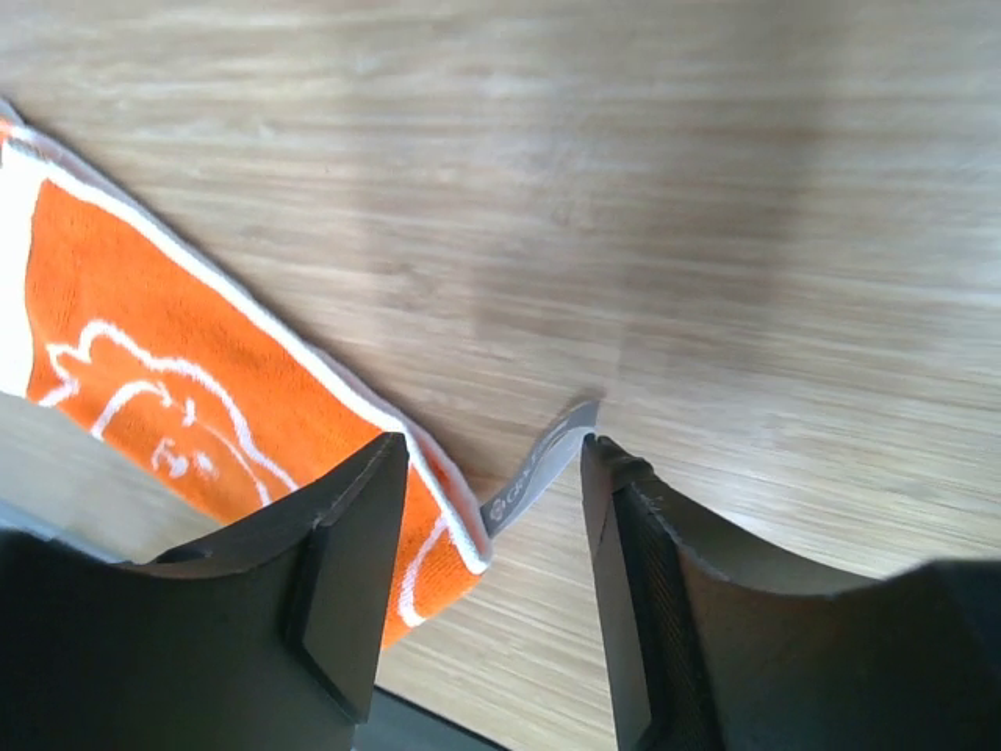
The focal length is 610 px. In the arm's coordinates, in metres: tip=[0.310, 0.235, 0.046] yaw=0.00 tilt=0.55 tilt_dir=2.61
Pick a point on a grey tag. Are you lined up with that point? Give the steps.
Grey tag: pixel (557, 446)
Going straight down, the gripper lands at: (552, 375)
Gap right in the image ≈ 0.005 m
Gap up in the image ≈ -0.021 m
Image right, in the arm's axes = (cos(yaw), sin(yaw)) = (cos(0.00), sin(0.00)) = (1.000, 0.000)
Image up, in the arm's axes = (-sin(yaw), cos(yaw)) = (0.000, 1.000)
Move = gap right * image right + gap up * image up = 0.005 * (1.000, 0.000) + (-0.021) * (0.000, 1.000) = (0.005, -0.021) m
Target = tip + move = (0.310, 0.235) + (0.005, -0.021) = (0.315, 0.214) m
Length of the move = sqrt(0.005^2 + (-0.021)^2) = 0.022 m
Lined up (within 0.02 m)? 0.022 >= 0.02, so no
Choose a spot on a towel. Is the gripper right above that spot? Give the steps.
Towel: pixel (130, 335)
Going straight down, the gripper lands at: (552, 375)
Gap right in the image ≈ -0.175 m
Gap up in the image ≈ -0.027 m, ignoring height (the point only appears above the landing spot because of the viewpoint)
Image right, in the arm's axes = (cos(yaw), sin(yaw)) = (cos(0.00), sin(0.00)) = (1.000, 0.000)
Image up, in the arm's axes = (-sin(yaw), cos(yaw)) = (0.000, 1.000)
Move = gap right * image right + gap up * image up = -0.175 * (1.000, 0.000) + (-0.027) * (0.000, 1.000) = (-0.175, -0.027) m
Target = tip + move = (0.310, 0.235) + (-0.175, -0.027) = (0.135, 0.208) m
Length of the move = sqrt((-0.175)^2 + (-0.027)^2) = 0.177 m
Lined up (within 0.02 m)? 0.177 >= 0.02, so no
